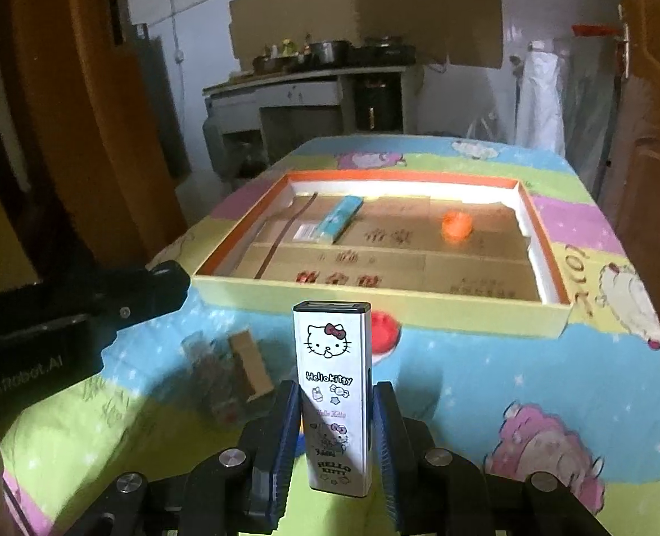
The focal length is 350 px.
(1) is the surface at x=257, y=28 further away than 310 cm from cam
Solution: No
(2) Can you tell me whether the surface at x=95, y=215 or the cartoon tablecloth near x=514, y=366 is closer to the camera?
Solution: cartoon tablecloth near x=514, y=366
(3) Estimate the distance that separates the slim white Hello Kitty box near x=333, y=394 and the cartoon tablecloth near x=514, y=366. Measure in centimeters. Digits only.
Solution: 15.5
(4) which is deeper the surface at x=409, y=390 or the slim white Hello Kitty box near x=333, y=394
Solution: surface at x=409, y=390
(5) If I drew a straight line from the surface at x=81, y=231 to the surface at x=89, y=455, how long would it be (centimeters)? Digits only.
Solution: 23.5
(6) Estimate the camera's range to the surface at x=597, y=178. Measure in centimeters. Digits only.
Solution: 97.2
(7) depth of the surface at x=89, y=455
Measure in centimeters. Digits only.
Solution: 17.7
